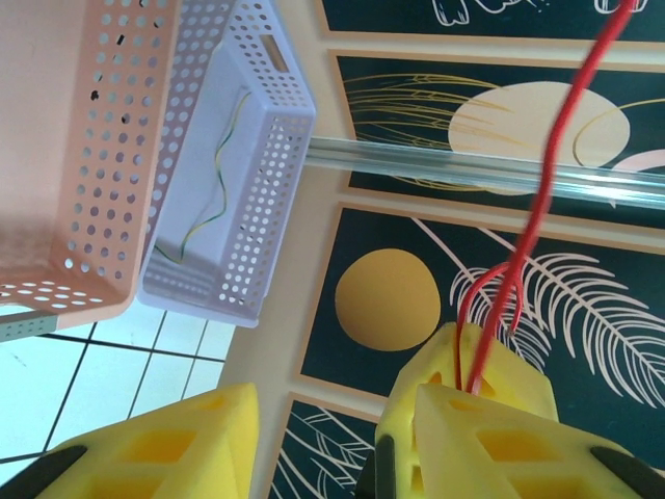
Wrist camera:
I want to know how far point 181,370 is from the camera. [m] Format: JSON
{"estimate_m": 0.543}

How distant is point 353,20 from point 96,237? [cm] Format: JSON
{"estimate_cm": 39.2}

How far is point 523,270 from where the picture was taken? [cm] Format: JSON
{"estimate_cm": 66.6}

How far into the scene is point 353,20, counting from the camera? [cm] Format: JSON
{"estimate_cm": 50.3}

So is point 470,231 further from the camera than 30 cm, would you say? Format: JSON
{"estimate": true}

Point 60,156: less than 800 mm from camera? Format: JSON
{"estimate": true}

